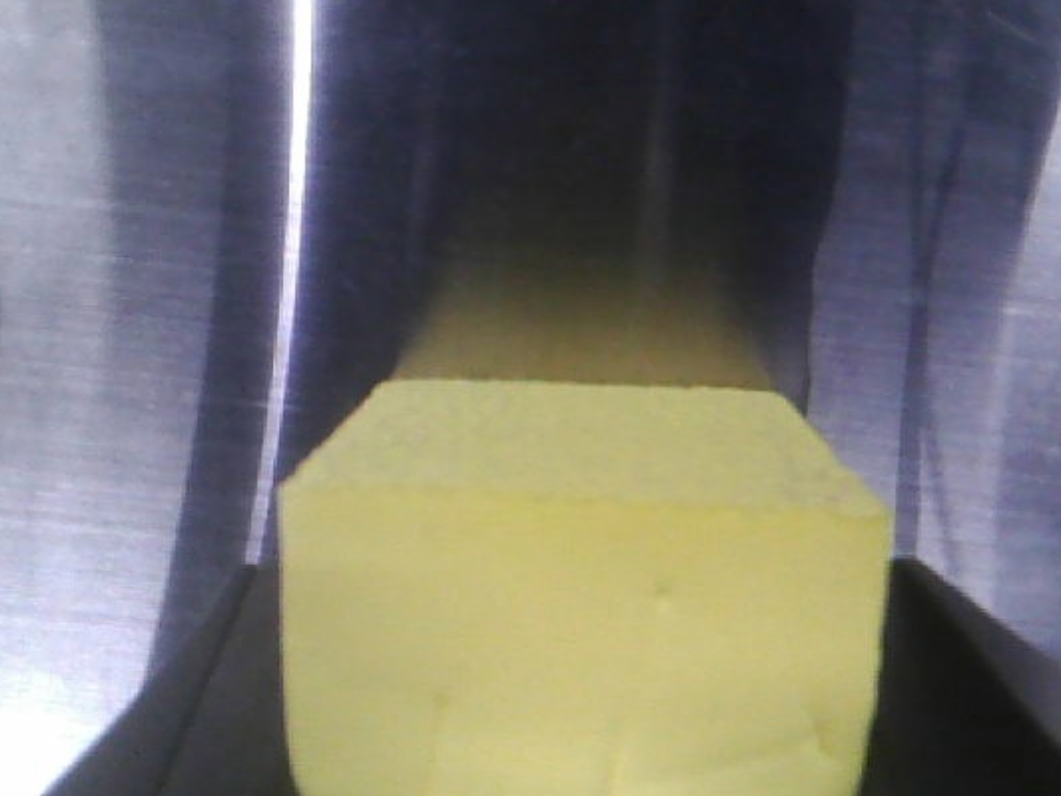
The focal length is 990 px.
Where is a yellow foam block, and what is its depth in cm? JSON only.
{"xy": [583, 609], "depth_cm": 7.5}
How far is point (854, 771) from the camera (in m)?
0.079
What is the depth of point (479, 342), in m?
0.130
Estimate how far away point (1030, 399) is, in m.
0.129
